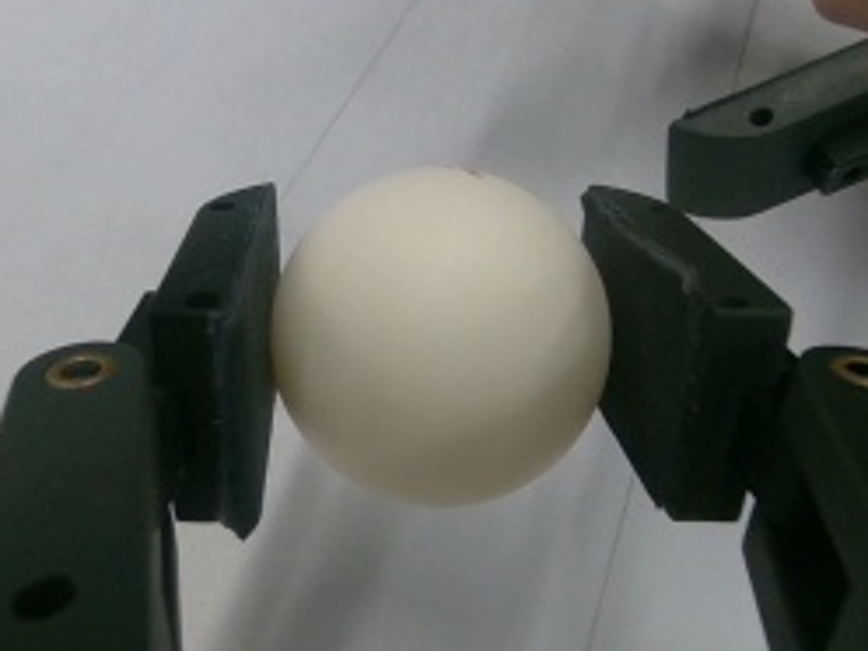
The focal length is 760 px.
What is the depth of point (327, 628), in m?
0.129
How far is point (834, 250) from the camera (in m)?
0.194
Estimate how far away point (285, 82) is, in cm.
19.3
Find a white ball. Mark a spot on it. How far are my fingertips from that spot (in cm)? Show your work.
Where the fingertips would meet: pixel (414, 282), depth ≈ 10.8 cm
White ball: pixel (439, 337), depth ≈ 6.8 cm
Forward = object depth - fingertip depth = 6.8 - 10.8 = -4.0 cm
Right of the fingertips ≈ 0.1 cm
Down from the fingertips ≈ 0.7 cm
Total distance = √(forward² + right² + down²) = √((-4.0)² + 0.1² + 0.7²) = 4.1 cm
